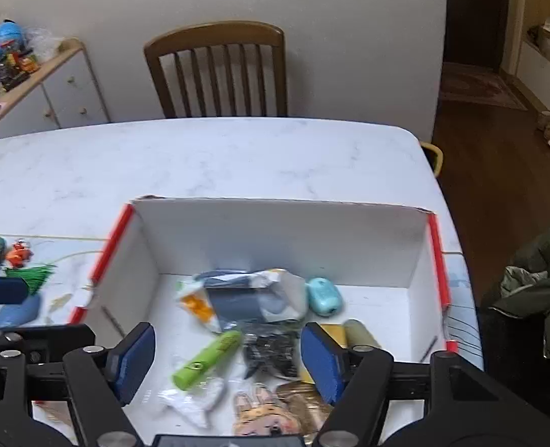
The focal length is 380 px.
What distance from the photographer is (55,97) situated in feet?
3.450

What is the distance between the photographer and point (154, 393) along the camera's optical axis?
0.311 m

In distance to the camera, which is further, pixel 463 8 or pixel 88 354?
pixel 463 8

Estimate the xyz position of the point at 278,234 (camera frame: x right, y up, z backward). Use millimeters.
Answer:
(4, -10, -350)

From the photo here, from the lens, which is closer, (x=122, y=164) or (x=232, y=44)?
(x=122, y=164)

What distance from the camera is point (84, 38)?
1.155m

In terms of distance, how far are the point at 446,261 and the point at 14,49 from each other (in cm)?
142.9

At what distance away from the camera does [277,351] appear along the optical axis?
12.28 inches

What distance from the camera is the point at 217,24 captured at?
104.1cm

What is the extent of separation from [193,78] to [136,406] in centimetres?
112.2

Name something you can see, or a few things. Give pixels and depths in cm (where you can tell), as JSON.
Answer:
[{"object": "teal case", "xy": [325, 296], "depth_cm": 35.4}, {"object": "blue pouch", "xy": [17, 313]}, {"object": "wooden chair", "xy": [217, 70], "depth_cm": 118.4}]

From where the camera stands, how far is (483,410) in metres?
0.060

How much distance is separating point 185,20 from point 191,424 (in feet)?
4.021

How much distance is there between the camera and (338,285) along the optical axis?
38.8 centimetres

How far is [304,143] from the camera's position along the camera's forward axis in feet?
1.895

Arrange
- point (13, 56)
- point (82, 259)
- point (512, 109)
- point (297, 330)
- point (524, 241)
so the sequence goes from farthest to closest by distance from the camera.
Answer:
point (512, 109), point (524, 241), point (13, 56), point (82, 259), point (297, 330)

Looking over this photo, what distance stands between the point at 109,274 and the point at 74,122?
1111 mm

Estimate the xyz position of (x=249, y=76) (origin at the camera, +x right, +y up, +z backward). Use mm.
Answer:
(-77, 487, -1190)
